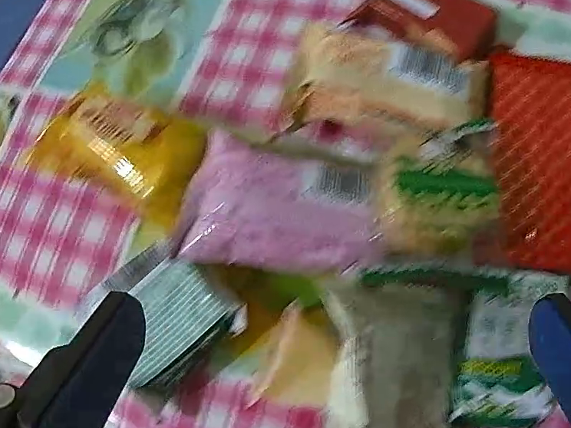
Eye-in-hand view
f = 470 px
- If the frame were rotated by two half-turns, where would the pink packet at (257, 210) sit relative to the barcode packet at (351, 78), right or left?
= left
- If you rotated the image a full 360 degrees, which side of the barcode packet at (351, 78) would the pink packet at (257, 210) be on, right or left?
= left
